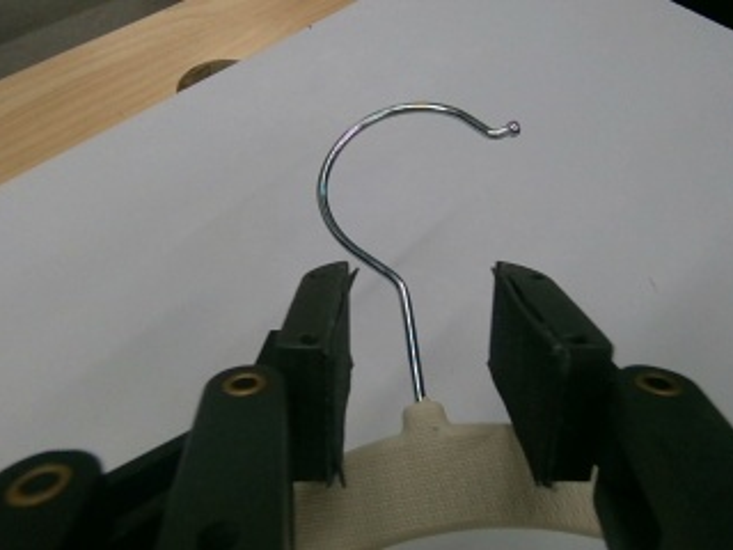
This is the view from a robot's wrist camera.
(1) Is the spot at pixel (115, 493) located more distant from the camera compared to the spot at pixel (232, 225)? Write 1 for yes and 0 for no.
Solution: 0
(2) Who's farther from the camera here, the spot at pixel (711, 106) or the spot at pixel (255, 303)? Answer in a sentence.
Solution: That would be the spot at pixel (711, 106).
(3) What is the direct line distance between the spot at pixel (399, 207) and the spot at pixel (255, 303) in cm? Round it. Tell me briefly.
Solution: Around 7 cm, point to point.
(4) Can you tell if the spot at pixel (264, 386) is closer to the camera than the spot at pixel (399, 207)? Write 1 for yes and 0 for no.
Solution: 1
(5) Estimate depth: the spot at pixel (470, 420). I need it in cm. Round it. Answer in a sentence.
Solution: The camera is 17 cm from the spot at pixel (470, 420).
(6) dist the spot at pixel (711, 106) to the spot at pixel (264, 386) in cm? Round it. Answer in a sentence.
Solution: That's roughly 30 cm.
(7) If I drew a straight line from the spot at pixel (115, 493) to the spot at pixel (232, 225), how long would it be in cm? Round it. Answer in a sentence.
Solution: My estimate is 15 cm.
